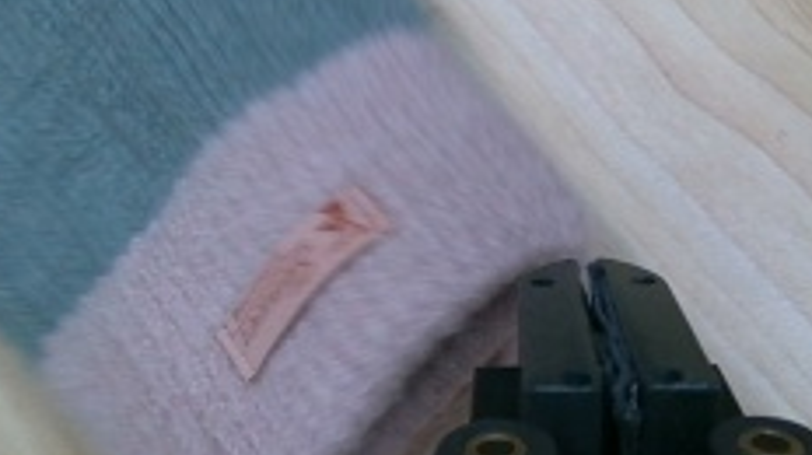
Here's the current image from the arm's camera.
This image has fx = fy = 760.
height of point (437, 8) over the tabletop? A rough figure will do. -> 0 cm
